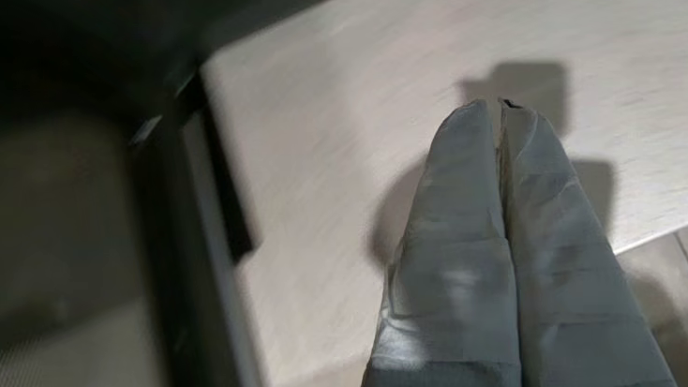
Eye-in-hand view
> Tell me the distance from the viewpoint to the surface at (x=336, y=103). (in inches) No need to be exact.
17
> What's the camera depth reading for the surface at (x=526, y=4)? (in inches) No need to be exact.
16
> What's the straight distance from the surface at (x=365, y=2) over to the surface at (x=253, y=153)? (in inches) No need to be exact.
5
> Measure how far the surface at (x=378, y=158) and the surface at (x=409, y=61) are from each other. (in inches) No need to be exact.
3
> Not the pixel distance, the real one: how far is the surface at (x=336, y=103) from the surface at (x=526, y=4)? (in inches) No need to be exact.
6
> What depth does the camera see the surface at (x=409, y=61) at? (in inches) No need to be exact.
17
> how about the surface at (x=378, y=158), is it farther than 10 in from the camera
yes
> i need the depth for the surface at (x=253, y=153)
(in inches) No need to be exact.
18
